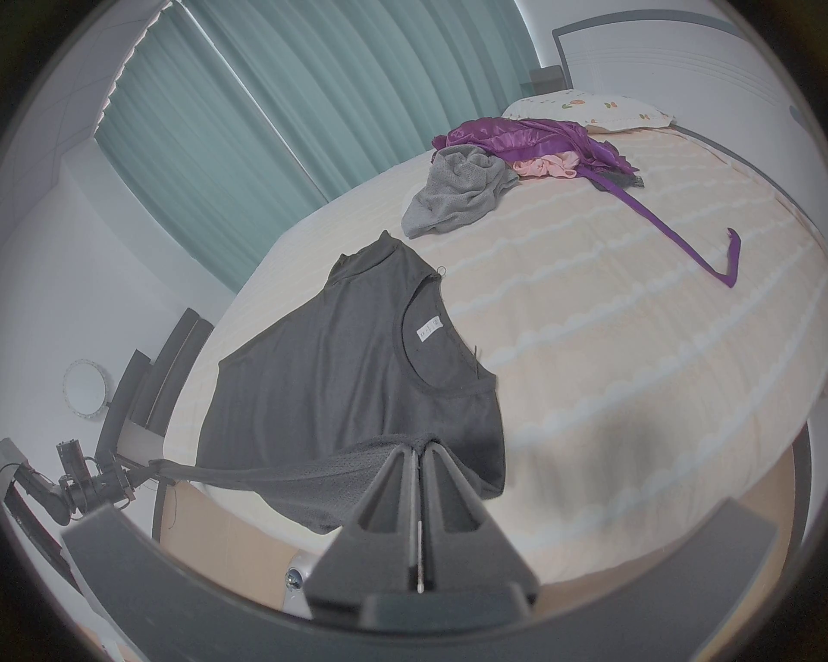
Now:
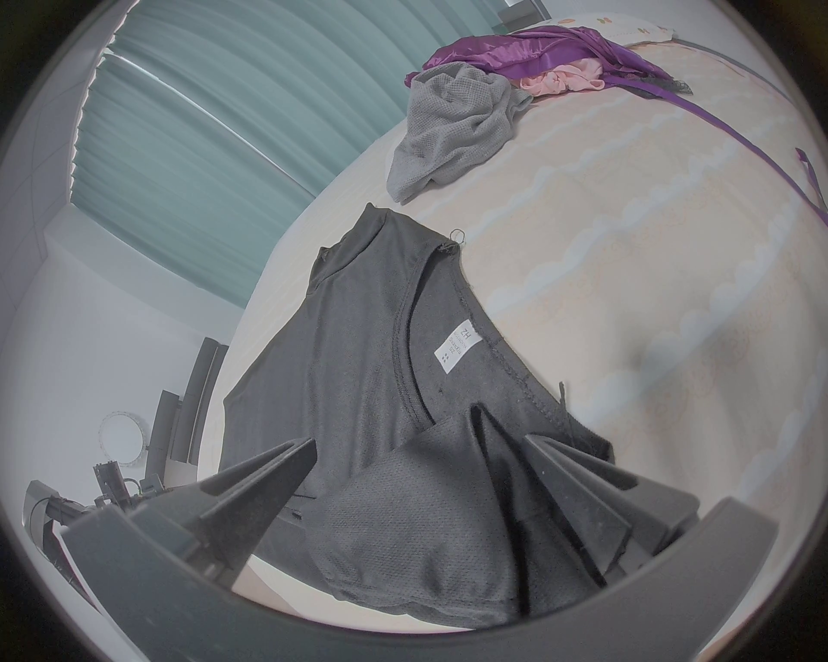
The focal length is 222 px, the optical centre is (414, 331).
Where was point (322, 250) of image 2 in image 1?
[342, 256]
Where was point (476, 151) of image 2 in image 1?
[467, 216]
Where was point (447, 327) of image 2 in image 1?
[425, 319]
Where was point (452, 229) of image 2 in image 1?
[439, 265]
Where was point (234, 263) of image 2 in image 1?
[234, 242]
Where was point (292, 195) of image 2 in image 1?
[305, 193]
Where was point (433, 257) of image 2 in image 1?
[425, 280]
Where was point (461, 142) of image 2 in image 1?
[458, 208]
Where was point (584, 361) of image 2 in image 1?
[489, 340]
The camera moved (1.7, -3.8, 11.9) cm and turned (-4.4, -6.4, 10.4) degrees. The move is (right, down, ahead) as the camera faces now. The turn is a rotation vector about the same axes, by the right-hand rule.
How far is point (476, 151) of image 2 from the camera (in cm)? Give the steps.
Match in image 1: (467, 216)
Lens distortion: too large to triangulate
Estimated depth ≈ 19.9 cm
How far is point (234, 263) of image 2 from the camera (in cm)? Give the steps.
Match in image 1: (234, 242)
Lens distortion: too large to triangulate
Estimated depth ≈ 165.4 cm
